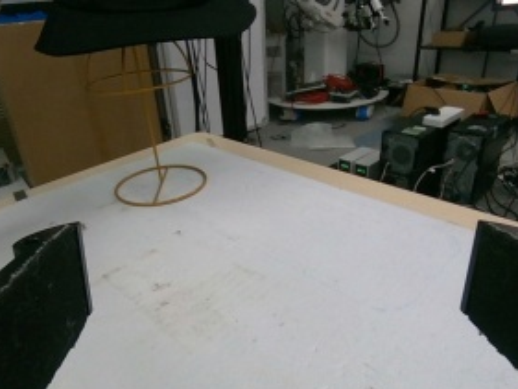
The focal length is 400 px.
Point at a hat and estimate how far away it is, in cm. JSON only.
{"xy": [89, 24], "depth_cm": 47.7}
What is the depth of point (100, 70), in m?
1.913
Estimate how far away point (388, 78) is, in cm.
362.5
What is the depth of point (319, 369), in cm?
33.9
